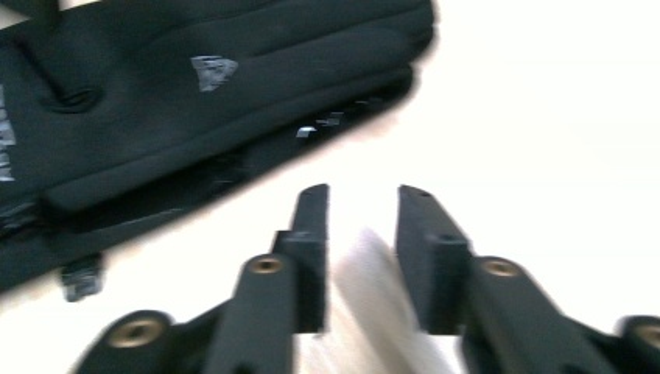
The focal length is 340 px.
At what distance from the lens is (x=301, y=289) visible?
0.075 metres

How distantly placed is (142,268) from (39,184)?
1.75 inches

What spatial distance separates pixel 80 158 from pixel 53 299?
55mm

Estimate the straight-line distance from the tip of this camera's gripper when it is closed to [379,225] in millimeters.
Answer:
23

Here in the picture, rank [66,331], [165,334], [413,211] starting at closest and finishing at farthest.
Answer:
[165,334], [413,211], [66,331]

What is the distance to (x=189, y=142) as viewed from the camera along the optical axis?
125mm

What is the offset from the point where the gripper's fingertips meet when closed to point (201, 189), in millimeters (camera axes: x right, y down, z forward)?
(-59, -6, 20)

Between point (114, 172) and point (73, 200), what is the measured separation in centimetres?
1.7

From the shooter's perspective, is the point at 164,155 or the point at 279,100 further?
the point at 279,100

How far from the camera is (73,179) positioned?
11.5 centimetres

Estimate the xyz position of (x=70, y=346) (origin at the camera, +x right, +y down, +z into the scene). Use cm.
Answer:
(-9.0, 5.5, 11.6)

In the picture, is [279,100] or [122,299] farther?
[279,100]

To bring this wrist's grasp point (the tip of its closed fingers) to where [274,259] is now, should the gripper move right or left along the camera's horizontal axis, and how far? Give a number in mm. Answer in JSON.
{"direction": "left", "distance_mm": 20}

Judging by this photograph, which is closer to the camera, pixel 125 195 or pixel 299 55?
pixel 125 195

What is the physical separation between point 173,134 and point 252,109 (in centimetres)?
3.4

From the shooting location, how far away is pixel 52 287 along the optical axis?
0.122 metres

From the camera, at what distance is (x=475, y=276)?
6.3cm

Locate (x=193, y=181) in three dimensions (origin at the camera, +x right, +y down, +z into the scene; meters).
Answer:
(-0.054, -0.002, 0.133)

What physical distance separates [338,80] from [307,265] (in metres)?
0.105

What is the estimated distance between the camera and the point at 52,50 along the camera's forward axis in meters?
0.156

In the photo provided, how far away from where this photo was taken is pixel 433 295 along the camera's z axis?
0.234 feet

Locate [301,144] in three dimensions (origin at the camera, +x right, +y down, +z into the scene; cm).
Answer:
(-1.2, -1.8, 14.2)

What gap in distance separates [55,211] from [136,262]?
0.108 ft

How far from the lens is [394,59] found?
16.4cm

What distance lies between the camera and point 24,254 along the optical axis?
109mm

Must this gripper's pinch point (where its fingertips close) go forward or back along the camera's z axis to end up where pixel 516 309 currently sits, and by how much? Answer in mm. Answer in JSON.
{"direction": "back", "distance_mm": 59}

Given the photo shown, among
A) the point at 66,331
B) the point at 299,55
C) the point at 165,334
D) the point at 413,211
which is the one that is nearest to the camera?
the point at 165,334
